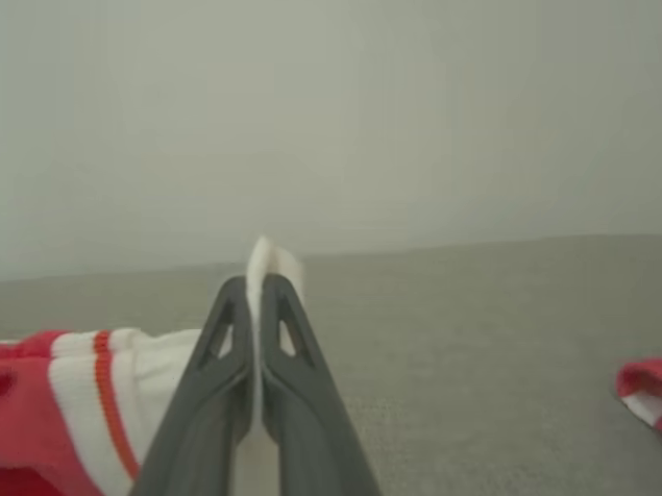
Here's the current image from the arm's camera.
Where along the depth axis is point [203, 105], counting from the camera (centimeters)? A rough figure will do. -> 53 centimetres
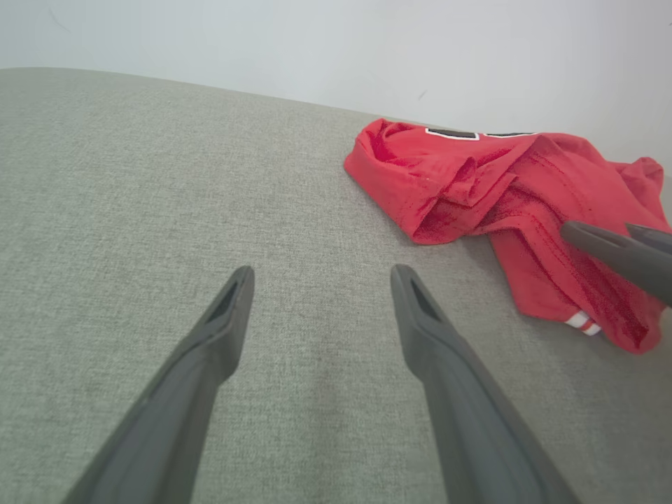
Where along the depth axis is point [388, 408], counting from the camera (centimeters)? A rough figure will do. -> 15 centimetres
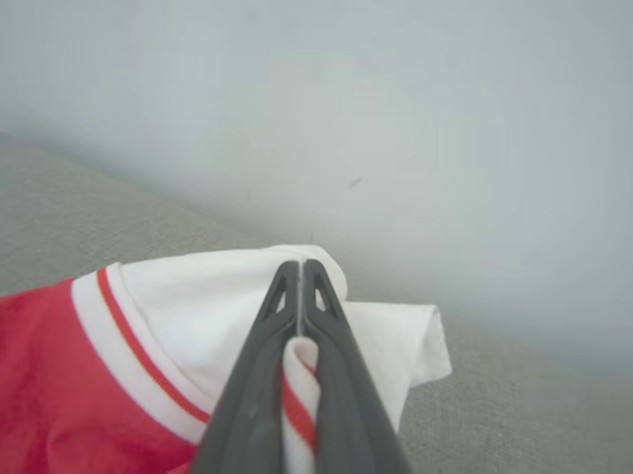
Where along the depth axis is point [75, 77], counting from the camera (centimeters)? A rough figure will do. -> 41 centimetres
